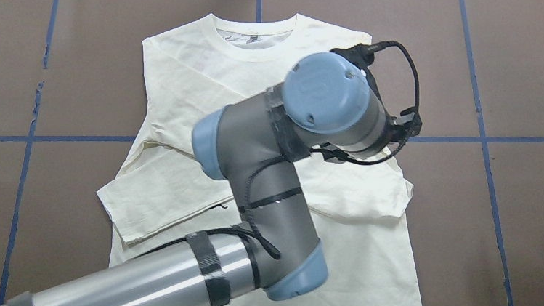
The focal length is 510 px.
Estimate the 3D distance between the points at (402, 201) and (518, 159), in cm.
23.0
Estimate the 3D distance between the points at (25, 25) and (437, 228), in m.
0.853
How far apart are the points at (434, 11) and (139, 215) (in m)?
0.689
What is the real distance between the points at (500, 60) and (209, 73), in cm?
55.3
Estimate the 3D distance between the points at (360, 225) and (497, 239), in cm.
22.8
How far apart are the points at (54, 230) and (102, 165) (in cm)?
13.6
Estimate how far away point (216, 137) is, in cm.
53.6
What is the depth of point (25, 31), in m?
0.978
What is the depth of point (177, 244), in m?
0.519
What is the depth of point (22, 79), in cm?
93.6
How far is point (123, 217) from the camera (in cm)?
83.3
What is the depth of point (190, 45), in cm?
96.5
